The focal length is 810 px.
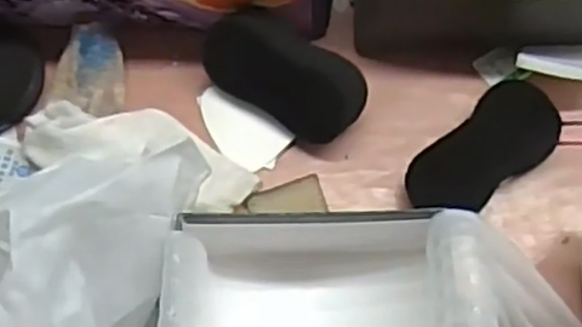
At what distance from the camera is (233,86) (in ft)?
2.05

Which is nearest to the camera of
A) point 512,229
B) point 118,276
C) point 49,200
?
point 49,200

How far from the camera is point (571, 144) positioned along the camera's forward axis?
2.077 feet

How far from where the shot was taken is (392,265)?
562 millimetres

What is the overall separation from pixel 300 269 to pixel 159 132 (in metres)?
0.16

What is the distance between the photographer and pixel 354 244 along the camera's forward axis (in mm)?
565

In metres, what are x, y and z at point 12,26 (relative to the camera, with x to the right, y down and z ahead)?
(-0.225, -0.111, 0.647)

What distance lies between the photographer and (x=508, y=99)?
0.60 m

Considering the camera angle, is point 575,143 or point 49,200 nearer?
point 49,200

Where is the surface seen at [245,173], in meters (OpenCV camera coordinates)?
(-0.035, 0.008, 0.620)

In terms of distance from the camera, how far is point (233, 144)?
646 mm

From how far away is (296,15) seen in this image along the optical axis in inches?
24.70

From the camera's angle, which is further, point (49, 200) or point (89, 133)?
point (89, 133)

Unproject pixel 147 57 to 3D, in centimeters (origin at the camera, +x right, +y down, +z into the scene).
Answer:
(-12.0, -8.9, 67.0)

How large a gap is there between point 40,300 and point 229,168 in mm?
190

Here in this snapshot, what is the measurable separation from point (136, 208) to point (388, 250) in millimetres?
175

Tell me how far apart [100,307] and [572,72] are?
38.7 centimetres

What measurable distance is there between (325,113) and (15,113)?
0.822 ft

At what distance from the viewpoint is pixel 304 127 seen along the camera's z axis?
621 mm

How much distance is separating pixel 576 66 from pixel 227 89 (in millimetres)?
268

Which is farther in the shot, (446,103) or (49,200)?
(446,103)

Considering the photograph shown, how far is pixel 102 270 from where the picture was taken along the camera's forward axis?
53.0cm

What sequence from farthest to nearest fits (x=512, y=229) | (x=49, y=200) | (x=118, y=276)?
(x=512, y=229)
(x=118, y=276)
(x=49, y=200)
